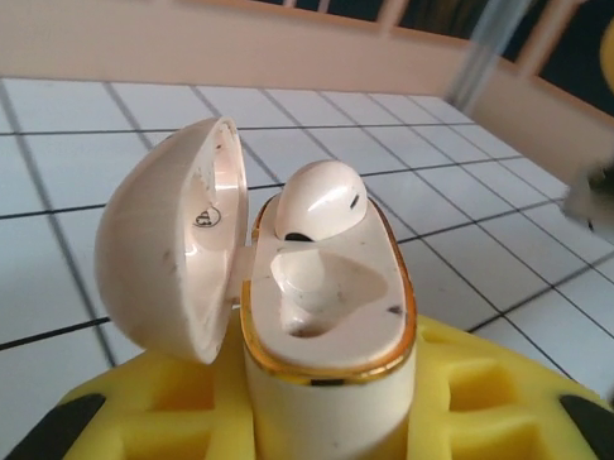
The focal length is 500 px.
From the camera's view, is it untrue that the lid at pixel (172,231) is not to the left of the seated earbud at pixel (324,200)?
A. yes B. no
A. yes
If the box drawn around the lid at pixel (172,231) is expanded until it covers the seated earbud at pixel (324,200) too, which vertical edge of the box stays where it was, the right or left one?
A. left B. right
A. left
